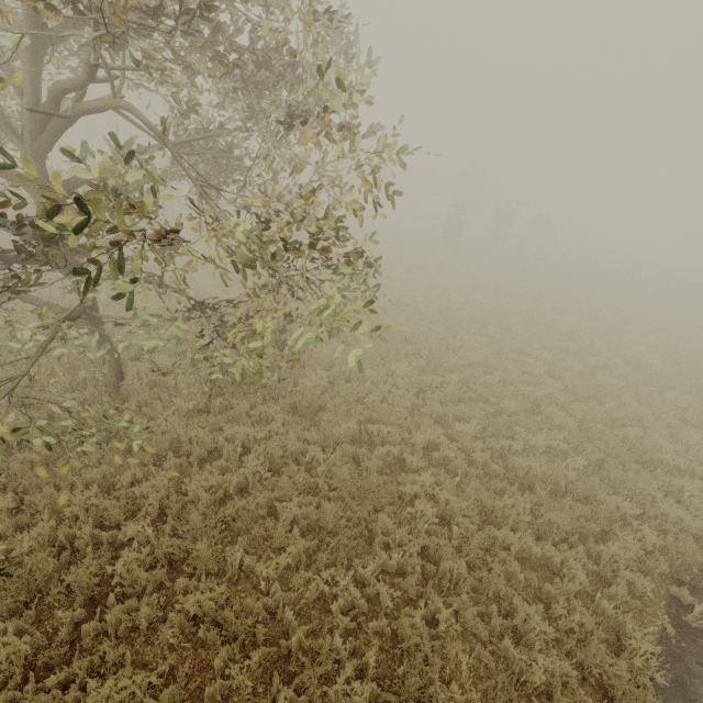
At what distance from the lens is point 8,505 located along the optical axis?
5.50 m

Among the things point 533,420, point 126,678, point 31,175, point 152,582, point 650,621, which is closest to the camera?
point 31,175

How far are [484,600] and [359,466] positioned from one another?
3110mm

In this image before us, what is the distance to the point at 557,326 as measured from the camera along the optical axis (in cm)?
1576

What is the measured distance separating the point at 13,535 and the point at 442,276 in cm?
1889

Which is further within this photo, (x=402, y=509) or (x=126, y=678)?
(x=402, y=509)

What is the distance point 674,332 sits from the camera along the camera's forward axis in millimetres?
16109

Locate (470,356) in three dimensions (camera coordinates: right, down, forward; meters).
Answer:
(3.93, 0.16, 11.59)

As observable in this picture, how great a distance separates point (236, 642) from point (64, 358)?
7844 millimetres

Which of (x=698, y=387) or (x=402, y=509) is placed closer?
(x=402, y=509)

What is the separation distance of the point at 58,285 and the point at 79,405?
26.4ft

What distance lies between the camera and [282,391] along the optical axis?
903 centimetres

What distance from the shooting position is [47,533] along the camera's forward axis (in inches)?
202

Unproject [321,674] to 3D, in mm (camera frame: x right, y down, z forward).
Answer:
(-379, 4055, 4406)

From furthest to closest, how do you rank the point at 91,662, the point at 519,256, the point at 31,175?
the point at 519,256, the point at 91,662, the point at 31,175

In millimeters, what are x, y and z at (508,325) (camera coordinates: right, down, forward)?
(6523, -1076, 14648)

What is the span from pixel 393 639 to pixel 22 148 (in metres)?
9.31

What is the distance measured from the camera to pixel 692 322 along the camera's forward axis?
18297 mm

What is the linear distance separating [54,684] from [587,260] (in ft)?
114

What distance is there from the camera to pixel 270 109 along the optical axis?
587 centimetres

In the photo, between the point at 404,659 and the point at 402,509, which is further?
the point at 402,509
